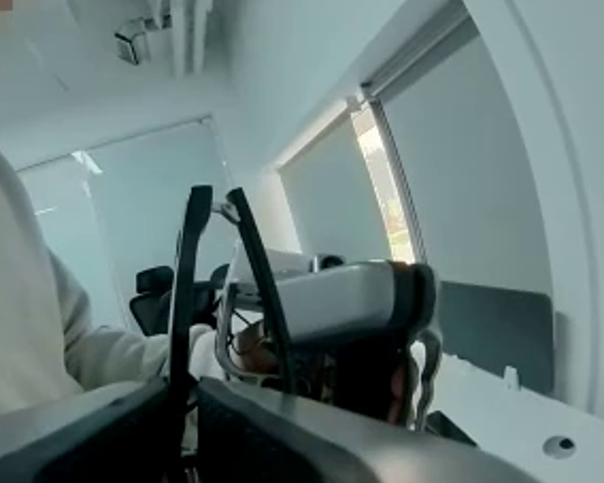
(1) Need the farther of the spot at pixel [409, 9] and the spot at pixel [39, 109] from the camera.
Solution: The spot at pixel [39, 109].
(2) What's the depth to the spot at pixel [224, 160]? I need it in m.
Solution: 2.56 m or so.
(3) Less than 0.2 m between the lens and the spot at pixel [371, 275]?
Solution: Yes
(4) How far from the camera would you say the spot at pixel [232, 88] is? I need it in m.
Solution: The camera is 2.57 m from the spot at pixel [232, 88].
